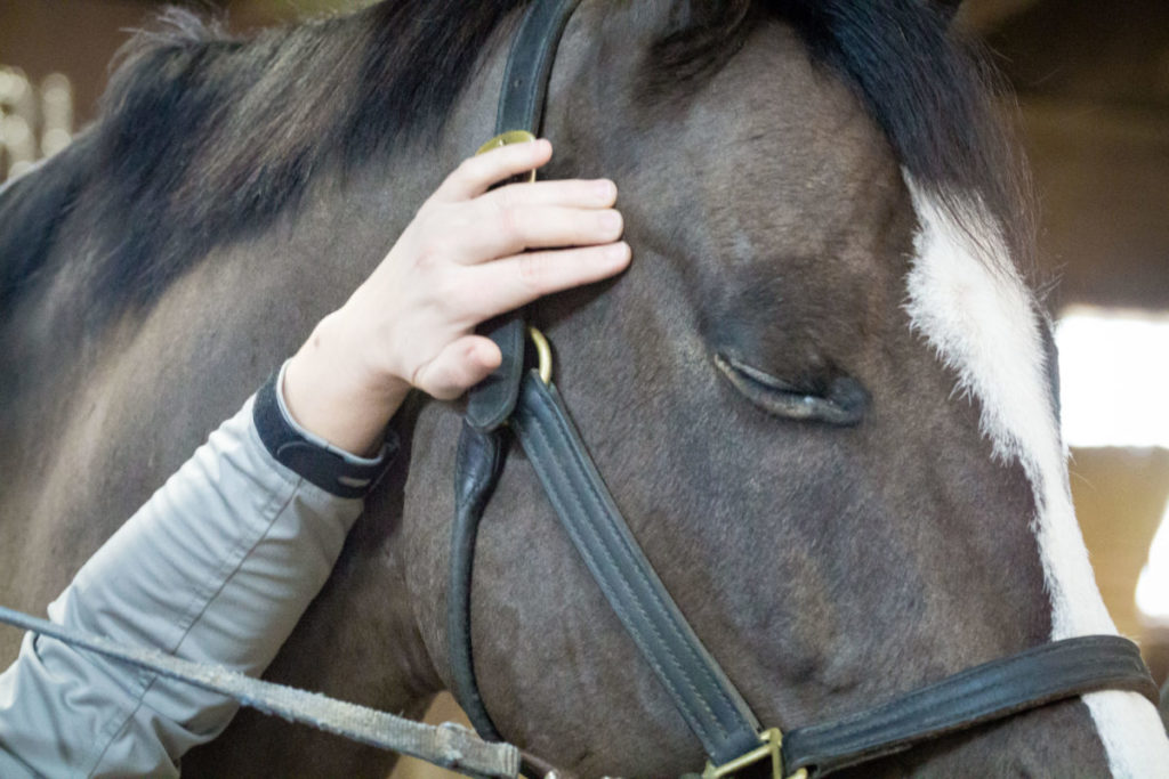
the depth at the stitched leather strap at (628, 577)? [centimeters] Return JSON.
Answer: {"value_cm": 70.6}
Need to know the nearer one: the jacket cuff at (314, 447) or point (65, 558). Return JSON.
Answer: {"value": "jacket cuff at (314, 447)"}
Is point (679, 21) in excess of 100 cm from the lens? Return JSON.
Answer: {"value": false}
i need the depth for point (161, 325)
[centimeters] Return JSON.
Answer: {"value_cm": 91.4}
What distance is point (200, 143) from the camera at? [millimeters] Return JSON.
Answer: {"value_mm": 937}
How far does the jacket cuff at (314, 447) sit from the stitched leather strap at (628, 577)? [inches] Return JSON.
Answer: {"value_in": 7.9}
